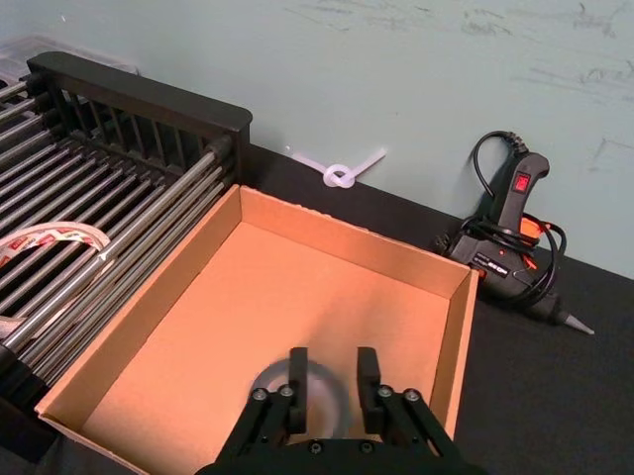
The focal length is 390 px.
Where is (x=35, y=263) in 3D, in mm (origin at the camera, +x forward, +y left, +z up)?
(291, 214, -15)

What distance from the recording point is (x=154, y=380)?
24.6 cm

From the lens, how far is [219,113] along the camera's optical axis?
303mm

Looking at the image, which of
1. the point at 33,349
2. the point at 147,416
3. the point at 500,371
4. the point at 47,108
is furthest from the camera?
the point at 47,108

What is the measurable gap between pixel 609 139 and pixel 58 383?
0.38 meters

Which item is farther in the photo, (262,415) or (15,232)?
(15,232)

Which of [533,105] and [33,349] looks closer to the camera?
[33,349]

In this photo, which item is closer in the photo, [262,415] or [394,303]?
[262,415]

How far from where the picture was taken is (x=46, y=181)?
1.135 ft

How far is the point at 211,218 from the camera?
0.960 feet

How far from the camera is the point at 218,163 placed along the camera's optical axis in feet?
0.96

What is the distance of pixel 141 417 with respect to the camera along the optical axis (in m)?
0.23

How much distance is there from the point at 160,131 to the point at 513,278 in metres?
0.31

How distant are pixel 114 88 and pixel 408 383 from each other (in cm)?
32.2

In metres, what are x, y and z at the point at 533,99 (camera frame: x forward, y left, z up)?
(0.278, -0.154, 0.104)

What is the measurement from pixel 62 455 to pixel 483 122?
0.36m

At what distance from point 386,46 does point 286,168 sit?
0.15 metres

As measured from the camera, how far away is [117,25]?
15.99 inches

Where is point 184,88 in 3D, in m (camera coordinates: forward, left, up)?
(0.422, 0.147, 0.169)

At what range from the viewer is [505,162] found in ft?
1.03

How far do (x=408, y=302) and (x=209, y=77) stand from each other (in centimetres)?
29.7

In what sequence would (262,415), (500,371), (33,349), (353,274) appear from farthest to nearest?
(353,274) → (500,371) → (33,349) → (262,415)

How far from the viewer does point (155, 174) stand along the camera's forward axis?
361 millimetres
